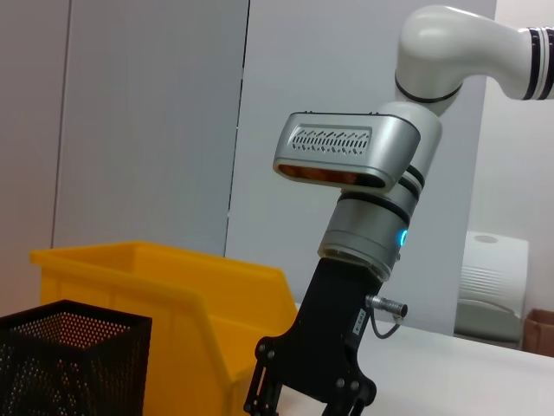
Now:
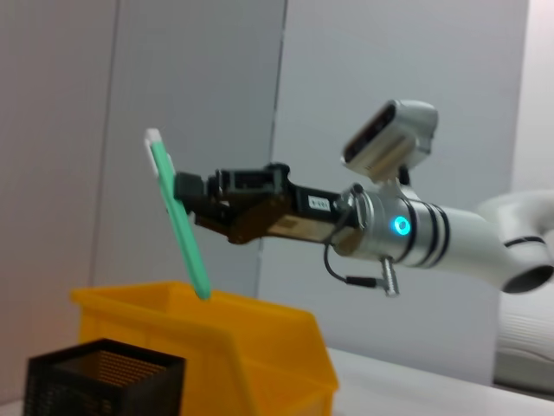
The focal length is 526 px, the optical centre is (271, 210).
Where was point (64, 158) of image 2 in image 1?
[17, 113]
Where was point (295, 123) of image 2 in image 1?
[262, 78]
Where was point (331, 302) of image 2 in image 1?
[300, 258]
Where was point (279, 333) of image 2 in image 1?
[247, 290]
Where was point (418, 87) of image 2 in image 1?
[386, 40]
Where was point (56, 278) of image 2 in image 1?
[14, 239]
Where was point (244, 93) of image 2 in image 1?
[208, 45]
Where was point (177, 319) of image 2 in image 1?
[143, 278]
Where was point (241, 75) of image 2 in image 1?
[205, 26]
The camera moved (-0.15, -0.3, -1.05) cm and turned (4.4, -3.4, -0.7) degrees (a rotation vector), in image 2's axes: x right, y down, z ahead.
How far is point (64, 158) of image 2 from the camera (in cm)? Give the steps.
Same point in image 1: (17, 113)
Lens distortion: small
With the camera's turn undone = (17, 113) rotated by (-4.4, 3.4, 0.7) degrees = (58, 153)
Disparity in x = 58 - 64 = -6 px, too small to triangulate
Estimated depth ≈ 55.7 cm
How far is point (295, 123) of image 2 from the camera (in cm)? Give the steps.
Same point in image 1: (262, 78)
Lens distortion: small
With the camera's turn undone = (262, 78) rotated by (-4.4, 3.4, 0.7) degrees = (294, 120)
Disparity in y = 120 - 123 = -3 px, too small to triangulate
Estimated depth ≈ 95.1 cm
